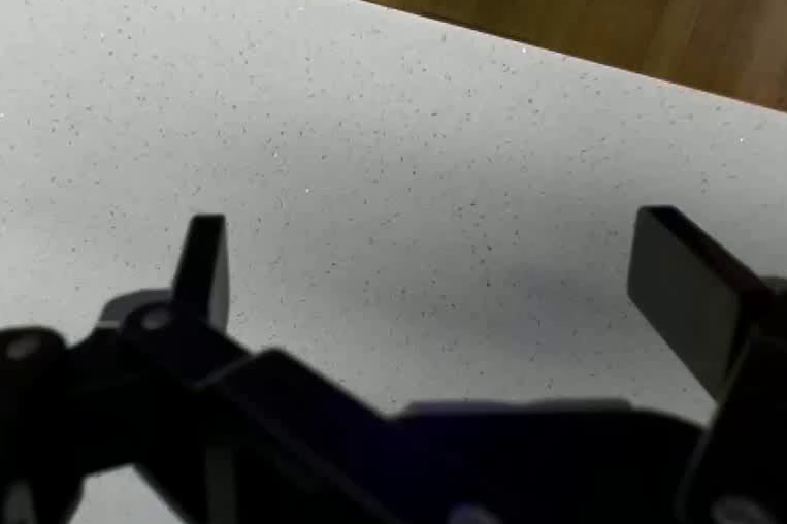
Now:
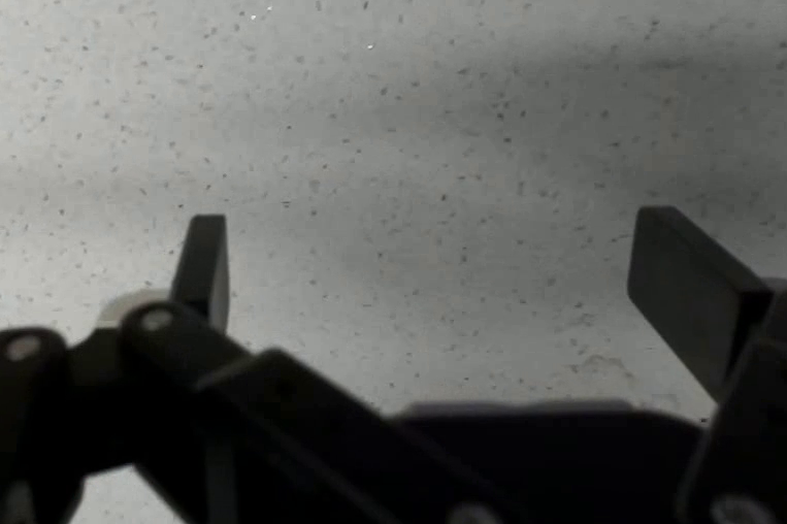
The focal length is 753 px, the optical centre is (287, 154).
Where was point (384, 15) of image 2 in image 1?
[61, 139]
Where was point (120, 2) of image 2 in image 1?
out of view
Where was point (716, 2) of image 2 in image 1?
[229, 187]
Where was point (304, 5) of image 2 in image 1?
[20, 119]
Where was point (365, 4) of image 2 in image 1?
[52, 130]
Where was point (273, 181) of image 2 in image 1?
out of view
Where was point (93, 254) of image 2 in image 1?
out of view
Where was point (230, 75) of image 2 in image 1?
out of view
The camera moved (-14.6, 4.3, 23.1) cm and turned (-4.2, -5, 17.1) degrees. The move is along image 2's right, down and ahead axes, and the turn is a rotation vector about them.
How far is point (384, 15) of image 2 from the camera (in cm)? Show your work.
Same point in image 1: (61, 139)
Lens distortion: small
Without the rotation = (61, 139) rotated by (4.2, 5, -17.1) degrees = (127, 142)
Shift in x = 127 − 384 = -257 px
Pixels from centre = 127 − 287 = -160 px
Depth = (focal length × move right − pixels from centre × move ahead) ÷ shift = (753 × (-14.6) − (-160) × 23.1) ÷ (-257) = (-10993.8 − (-3696)) ÷ (-257) = -7297.8 ÷ (-257) = 28.4 cm
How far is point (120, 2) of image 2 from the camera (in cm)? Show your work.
Same point in image 1: out of view, so can't triangulate
Depth by eye ≈ 29.6 cm
